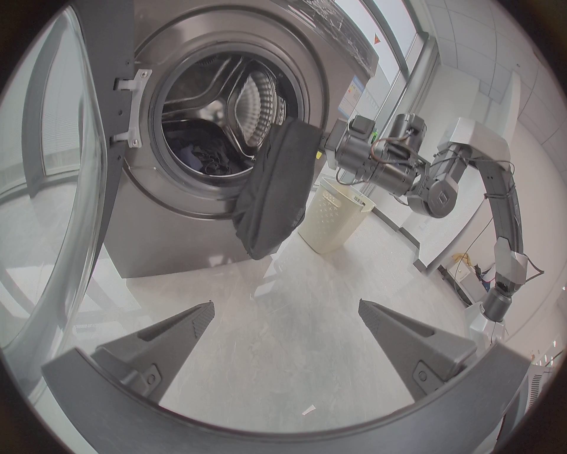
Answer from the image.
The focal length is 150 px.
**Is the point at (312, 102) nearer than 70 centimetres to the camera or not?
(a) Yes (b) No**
a

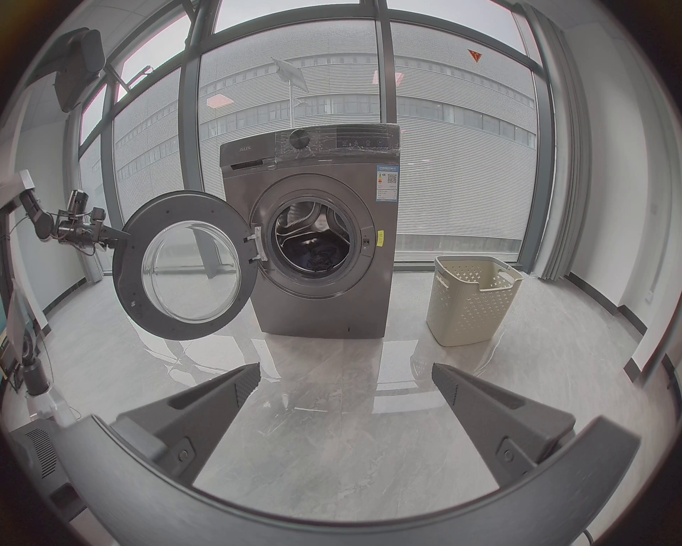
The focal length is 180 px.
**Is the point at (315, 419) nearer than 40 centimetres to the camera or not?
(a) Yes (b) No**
b

